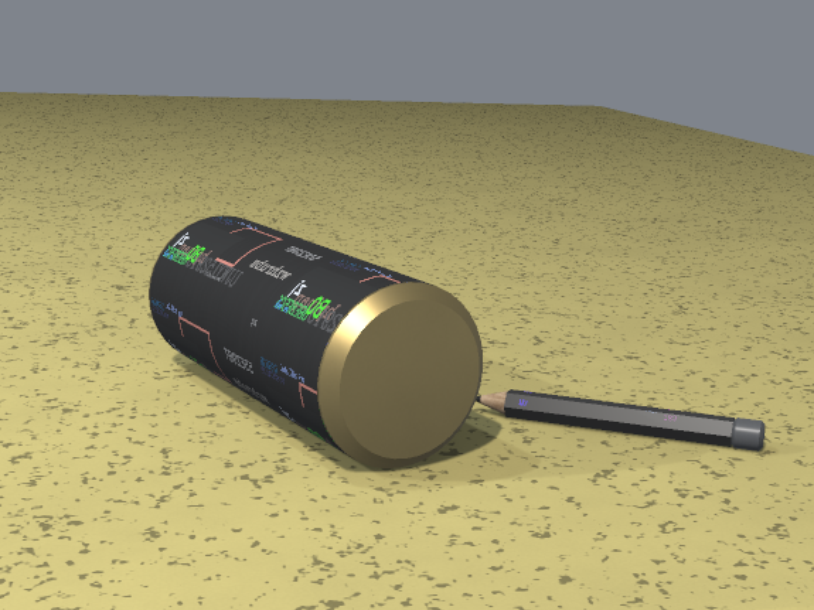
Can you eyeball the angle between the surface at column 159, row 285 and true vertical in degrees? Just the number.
12
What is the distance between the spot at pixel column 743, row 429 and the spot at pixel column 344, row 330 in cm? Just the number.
12.7
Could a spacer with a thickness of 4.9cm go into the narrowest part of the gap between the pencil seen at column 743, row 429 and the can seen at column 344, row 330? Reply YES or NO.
NO
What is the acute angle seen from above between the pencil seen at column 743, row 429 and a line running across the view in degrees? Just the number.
20
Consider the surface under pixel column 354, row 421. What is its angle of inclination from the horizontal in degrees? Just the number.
89
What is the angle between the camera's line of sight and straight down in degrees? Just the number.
77
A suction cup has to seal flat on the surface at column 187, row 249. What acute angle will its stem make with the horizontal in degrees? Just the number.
44
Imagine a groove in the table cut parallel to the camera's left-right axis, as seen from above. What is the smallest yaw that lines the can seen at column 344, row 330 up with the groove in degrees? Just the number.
59
